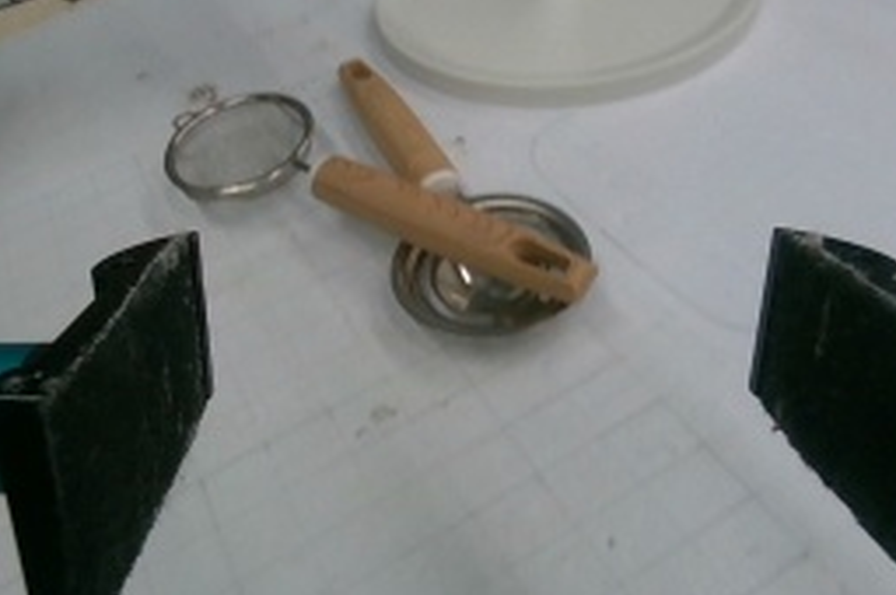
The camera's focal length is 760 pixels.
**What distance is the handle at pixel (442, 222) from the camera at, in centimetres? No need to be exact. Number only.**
28

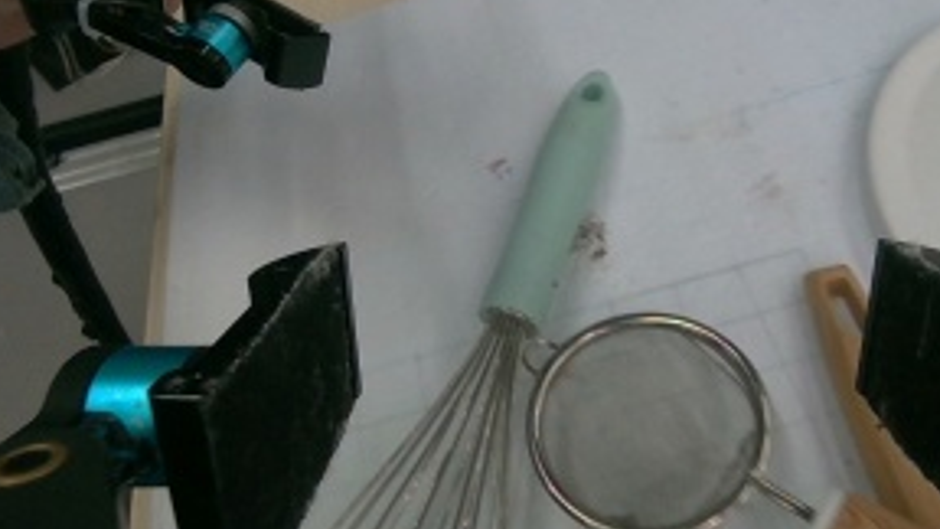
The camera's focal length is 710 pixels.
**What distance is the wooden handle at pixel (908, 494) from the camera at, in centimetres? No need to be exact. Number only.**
19

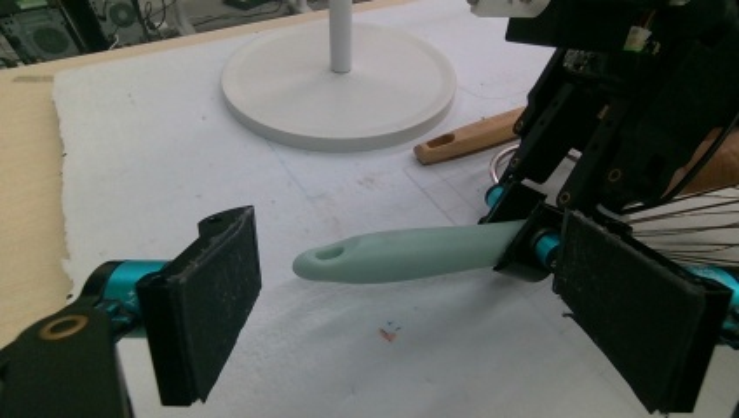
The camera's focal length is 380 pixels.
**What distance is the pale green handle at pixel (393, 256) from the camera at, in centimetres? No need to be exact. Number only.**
18

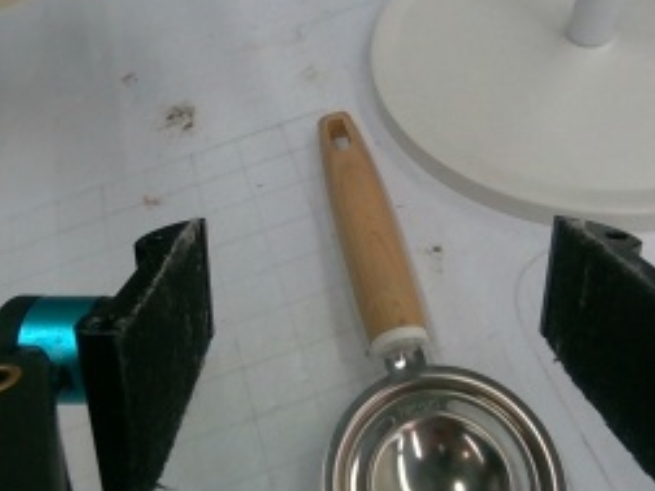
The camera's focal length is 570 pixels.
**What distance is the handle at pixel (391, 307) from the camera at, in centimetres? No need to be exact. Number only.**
20

